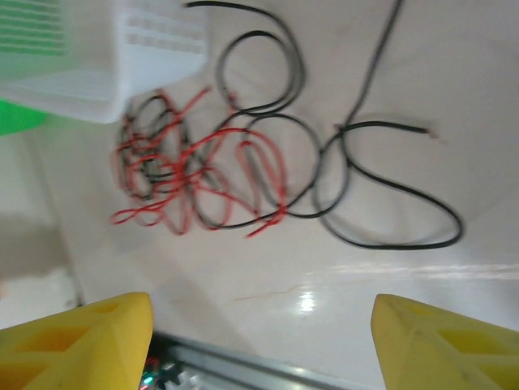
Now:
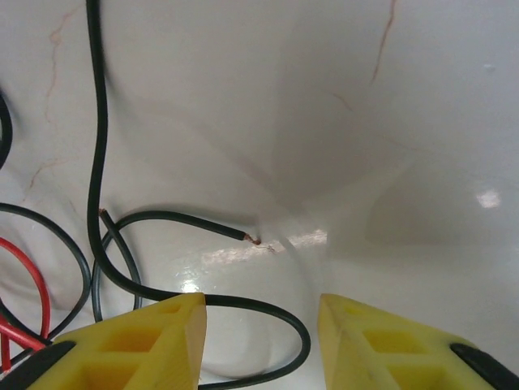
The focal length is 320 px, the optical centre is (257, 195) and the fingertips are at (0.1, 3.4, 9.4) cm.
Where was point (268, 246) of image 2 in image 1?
[443, 140]
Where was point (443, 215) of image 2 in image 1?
out of view
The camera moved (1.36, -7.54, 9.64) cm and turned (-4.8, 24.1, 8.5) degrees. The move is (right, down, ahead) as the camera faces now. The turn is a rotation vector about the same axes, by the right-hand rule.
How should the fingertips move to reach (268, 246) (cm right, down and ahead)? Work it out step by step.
In image 1: (443, 140)
Lens distortion: small
With the camera's turn undone = (443, 140) rotated by (4.8, -24.1, -8.5) degrees = (283, 106)
Parallax in y = 106 − 246 = -140 px
Pixels from centre = 106 − 195 = -89 px
Depth = (focal length × move down − pixels from centre × move ahead) / parallax = (320 × (-7.54) − (-89) × 9.64) / (-140) = (-2412.8 − (-857.96)) / (-140) = -1554.84 / (-140) = 11.1 cm
Right of the camera = (x − centre x) × depth / focal length = (268 − 257) × 11.1 / 320 = 0.4 cm
Down from the camera = (y − centre y) × depth / focal length = (246 − 195) × 11.1 / 320 = 1.8 cm
From the fingertips = (right, down, depth) − fingertips = (0.4, 1.8, 11.1) − (0.1, 3.4, 9.4) = (0.3, -1.6, 1.7) cm
Is that point where the fingertips would close? no
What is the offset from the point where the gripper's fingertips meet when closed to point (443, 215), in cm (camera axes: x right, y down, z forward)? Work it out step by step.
In image 1: out of view, so can't triangulate
Depth ≈ 9.4 cm
Right of the camera = (x − centre x) × depth / focal length = (443 − 257) × 9.4 / 320 = 5.5 cm
Down from the camera = (y − centre y) × depth / focal length = (215 − 195) × 9.4 / 320 = 0.6 cm
From the fingertips = (right, down, depth) − fingertips = (5.5, 0.6, 9.4) − (0.1, 3.4, 9.4) = (5.4, -2.8, 0.0) cm
Is that point where the fingertips would close? no
